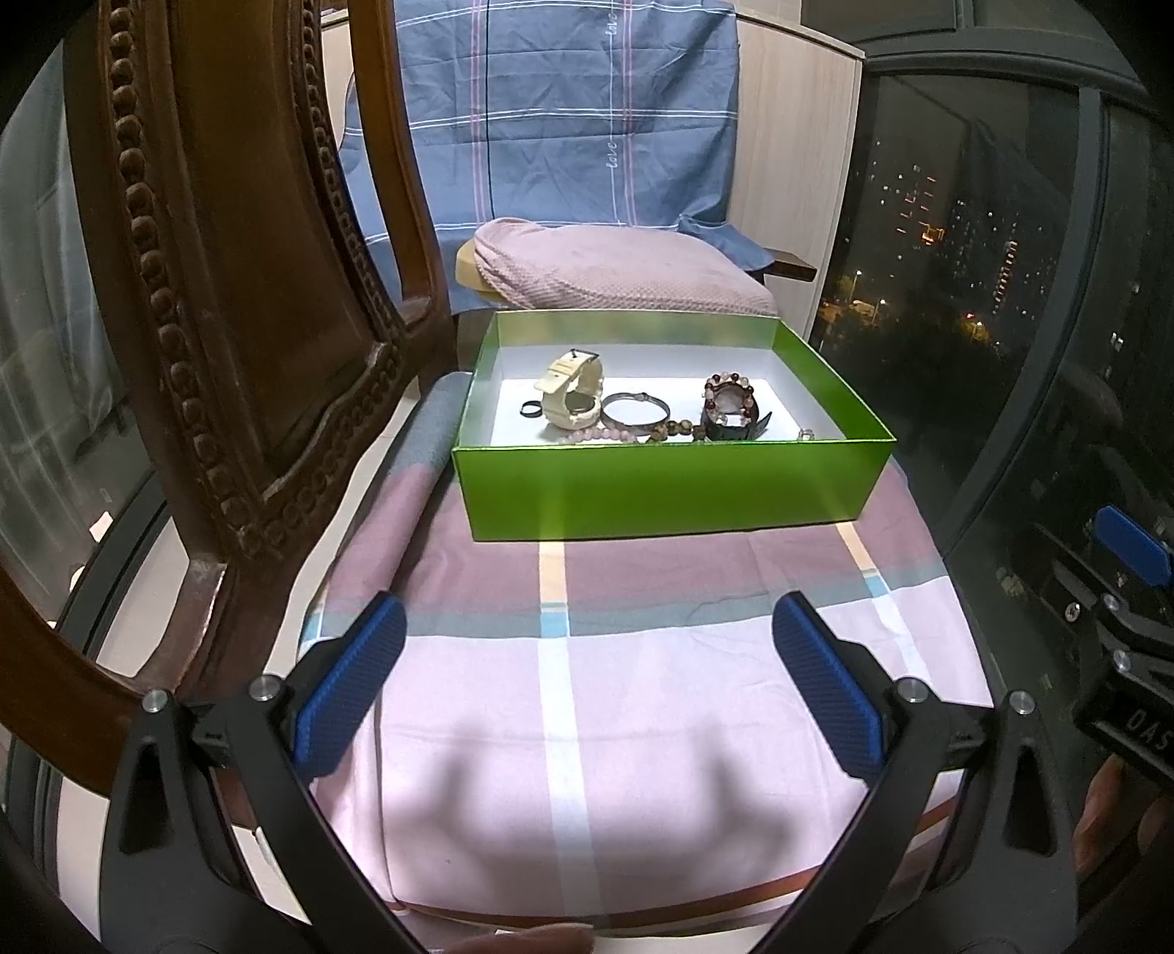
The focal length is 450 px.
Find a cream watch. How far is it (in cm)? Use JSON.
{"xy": [580, 369], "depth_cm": 33.6}
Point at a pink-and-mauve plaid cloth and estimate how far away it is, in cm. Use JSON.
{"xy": [588, 733], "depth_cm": 18.3}
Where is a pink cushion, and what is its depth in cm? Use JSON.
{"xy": [572, 266], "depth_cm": 46.6}
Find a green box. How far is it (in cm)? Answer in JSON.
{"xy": [523, 492], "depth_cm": 24.6}
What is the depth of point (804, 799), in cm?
14.8
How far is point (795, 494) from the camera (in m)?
0.26
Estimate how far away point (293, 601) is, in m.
0.16
